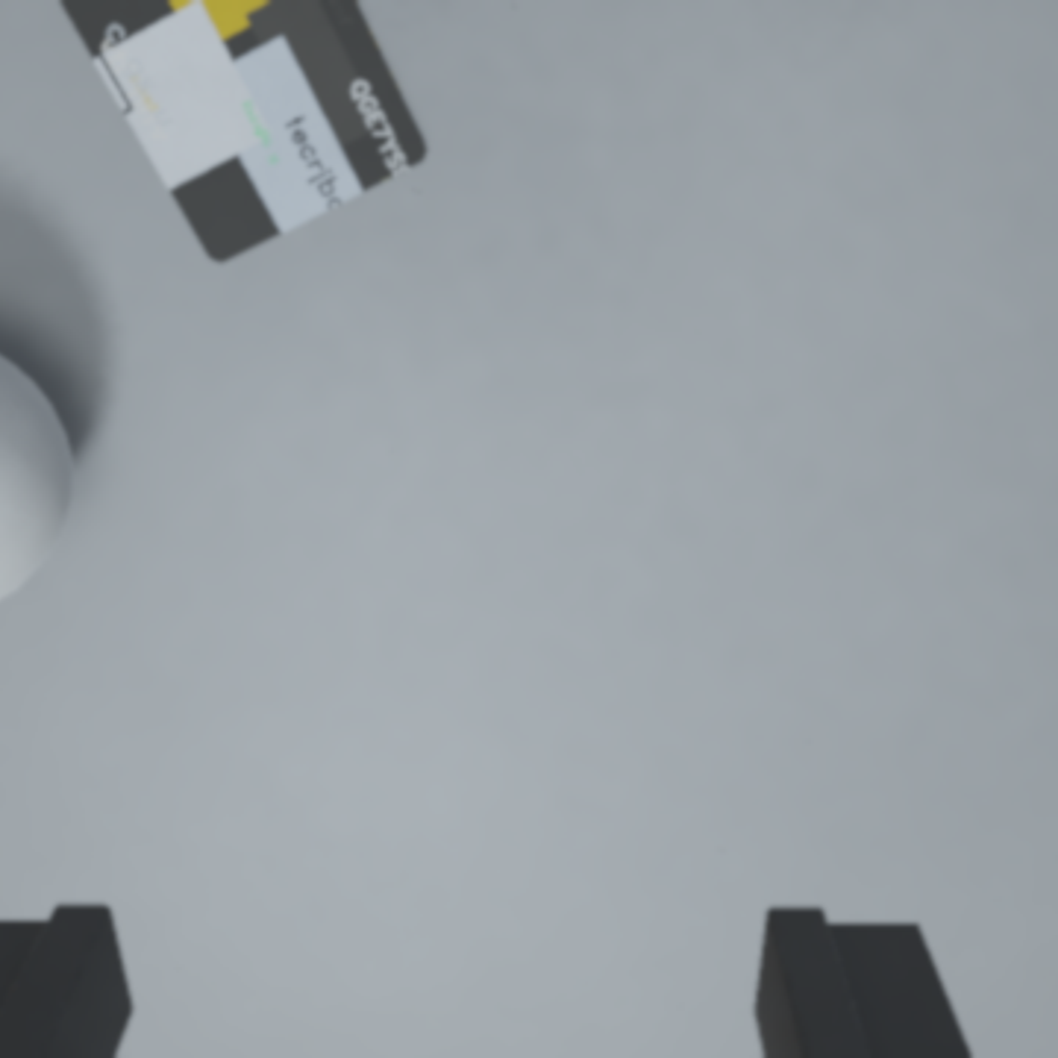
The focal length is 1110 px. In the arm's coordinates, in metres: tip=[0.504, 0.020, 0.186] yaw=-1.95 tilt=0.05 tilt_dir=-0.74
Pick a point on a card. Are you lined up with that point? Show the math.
Card: at (254, 107)
Where the gripper would land: (480, 455)
Offset right in the picture: about -0.046 m
Offset up in the picture: about 0.077 m
Picture right, in the arm's axes = (cos(yaw), sin(yaw)) = (cos(-1.95), sin(-1.95)) = (-0.370, -0.929)
Picture up, in the arm's axes = (-sin(yaw), cos(yaw)) = (0.929, -0.370)
Move = offset right * picture right + offset up * picture up = -0.046 * (-0.370, -0.929) + 0.077 * (0.929, -0.370) = (0.089, 0.014) m
New position = tip + move = (0.504, 0.020) + (0.089, 0.014) = (0.593, 0.034) m
Length of the move = sqrt(0.089^2 + 0.014^2) = 0.090 m
Lined up (within 0.02 m)? 0.090 >= 0.02, so no
